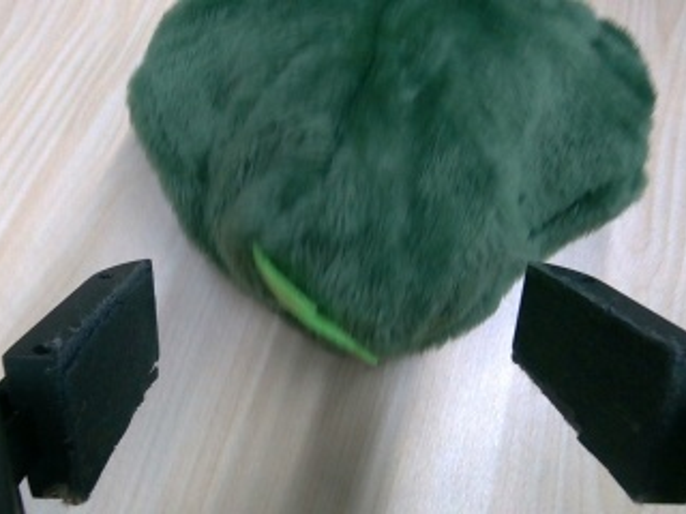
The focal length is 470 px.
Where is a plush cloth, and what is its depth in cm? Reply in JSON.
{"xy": [395, 142], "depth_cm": 10.0}
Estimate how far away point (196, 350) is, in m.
0.154
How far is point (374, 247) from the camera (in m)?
0.100
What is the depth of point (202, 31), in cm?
13.8
